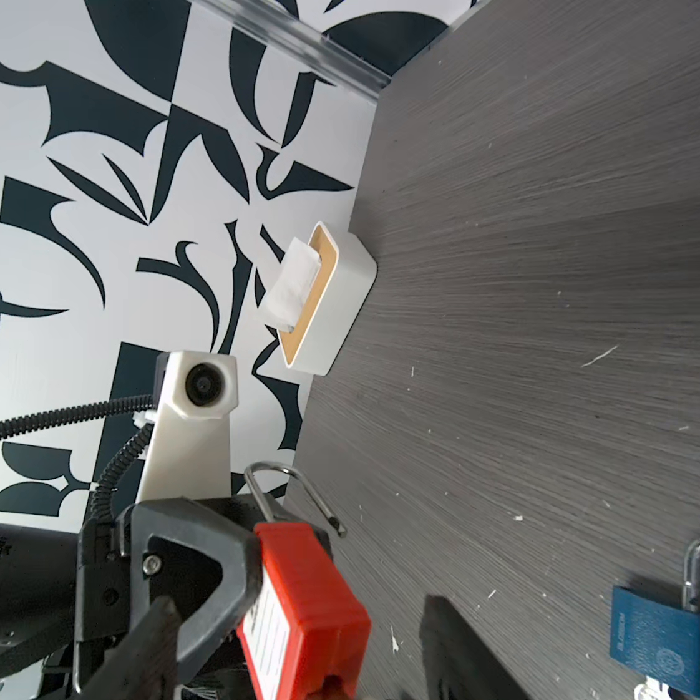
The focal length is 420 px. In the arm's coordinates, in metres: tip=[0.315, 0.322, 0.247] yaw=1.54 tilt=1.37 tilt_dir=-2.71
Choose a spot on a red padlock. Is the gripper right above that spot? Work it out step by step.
Red padlock: at (305, 627)
Spot straight below the gripper: (327, 621)
Offset right in the image ≈ -0.004 m
Offset up in the image ≈ -0.001 m
Image right, in the arm's axes = (cos(yaw), sin(yaw)) = (cos(1.54), sin(1.54)) = (0.031, 1.000)
Image up, in the arm's axes = (-sin(yaw), cos(yaw)) = (-1.000, 0.031)
Move = offset right · image right + offset up · image up = -0.004 · (0.031, 1.000) + (-0.001) · (-1.000, 0.031) = (0.001, -0.004) m
Goal = tip + move = (0.315, 0.322) + (0.001, -0.004) = (0.316, 0.318) m
Distance to move = √(0.001² + (-0.004)²) = 0.004 m
Lined up (within 0.02 m)? 0.004 < 0.02, so yes
